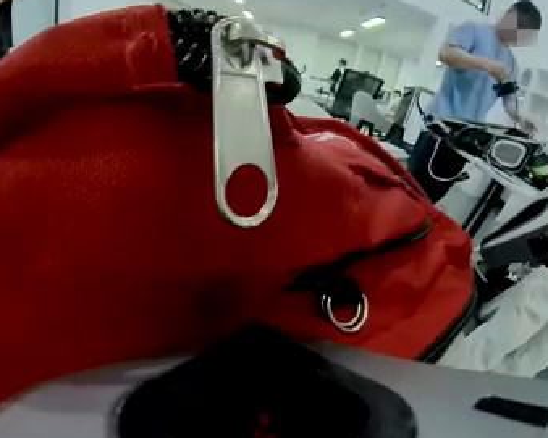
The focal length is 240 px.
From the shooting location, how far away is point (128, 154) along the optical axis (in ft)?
0.197

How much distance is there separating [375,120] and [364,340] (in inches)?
76.24

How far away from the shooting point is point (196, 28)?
6.6cm

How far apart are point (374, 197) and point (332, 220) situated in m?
0.052

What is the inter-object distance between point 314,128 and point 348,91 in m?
2.598

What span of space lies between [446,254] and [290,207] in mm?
183

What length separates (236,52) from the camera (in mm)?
68

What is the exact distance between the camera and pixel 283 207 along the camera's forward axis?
7.5 centimetres

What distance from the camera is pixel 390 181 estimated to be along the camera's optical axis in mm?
161

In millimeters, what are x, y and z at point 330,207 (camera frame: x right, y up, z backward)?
(21, 4, -90)

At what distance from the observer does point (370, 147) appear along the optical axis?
0.332 metres

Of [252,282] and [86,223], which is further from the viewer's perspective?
[252,282]

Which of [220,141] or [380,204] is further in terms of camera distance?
[380,204]

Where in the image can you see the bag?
[63, 238]

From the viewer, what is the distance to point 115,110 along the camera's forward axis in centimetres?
6.0

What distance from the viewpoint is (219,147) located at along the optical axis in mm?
62

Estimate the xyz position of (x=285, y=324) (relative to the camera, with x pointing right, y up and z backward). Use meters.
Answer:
(0.005, -0.045, -0.099)

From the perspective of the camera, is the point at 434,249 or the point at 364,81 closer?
the point at 434,249
